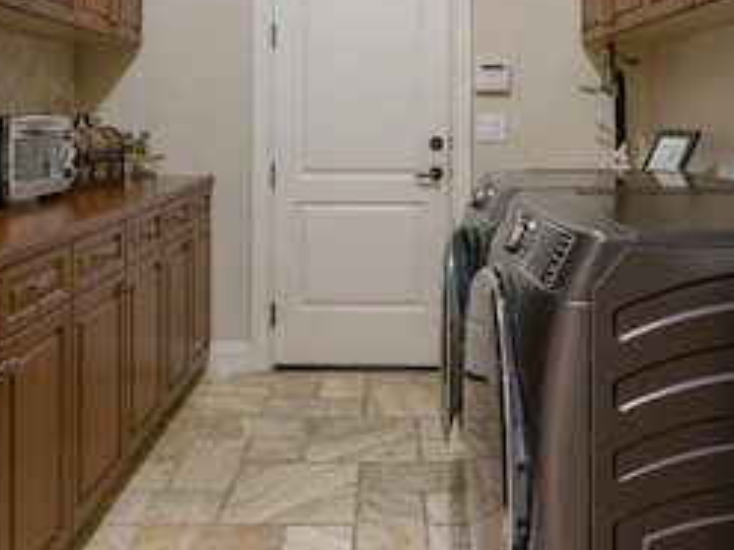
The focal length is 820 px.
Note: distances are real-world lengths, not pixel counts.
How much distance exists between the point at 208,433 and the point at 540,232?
1.90m

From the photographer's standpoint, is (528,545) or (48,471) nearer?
(528,545)

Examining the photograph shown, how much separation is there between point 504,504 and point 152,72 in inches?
103

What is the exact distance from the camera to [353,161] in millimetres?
3542

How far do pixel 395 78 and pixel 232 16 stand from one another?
76 centimetres

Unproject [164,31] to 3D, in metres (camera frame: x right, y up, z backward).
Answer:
(-0.88, 1.07, -3.43)

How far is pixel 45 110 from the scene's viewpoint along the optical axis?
10.5ft

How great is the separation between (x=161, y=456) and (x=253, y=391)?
0.66 metres

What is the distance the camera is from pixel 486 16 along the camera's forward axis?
341 cm

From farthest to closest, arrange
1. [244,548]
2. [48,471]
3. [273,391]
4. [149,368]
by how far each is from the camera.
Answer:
[273,391] → [149,368] → [244,548] → [48,471]

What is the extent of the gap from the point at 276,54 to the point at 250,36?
0.14 m

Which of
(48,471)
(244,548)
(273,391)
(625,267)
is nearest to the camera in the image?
(625,267)

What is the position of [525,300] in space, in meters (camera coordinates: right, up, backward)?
(0.28, -0.03, -1.45)

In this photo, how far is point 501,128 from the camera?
3.49 m

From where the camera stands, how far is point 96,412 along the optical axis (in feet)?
7.28

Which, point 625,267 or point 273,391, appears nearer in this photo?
point 625,267

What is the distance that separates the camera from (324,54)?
3462 mm

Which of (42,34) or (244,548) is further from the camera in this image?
(42,34)

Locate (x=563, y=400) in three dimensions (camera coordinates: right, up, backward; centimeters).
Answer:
(31, -19, -132)

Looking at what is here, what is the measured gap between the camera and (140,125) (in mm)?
3508

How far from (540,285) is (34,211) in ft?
4.90

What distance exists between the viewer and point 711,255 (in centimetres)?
129

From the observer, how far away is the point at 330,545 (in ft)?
7.57
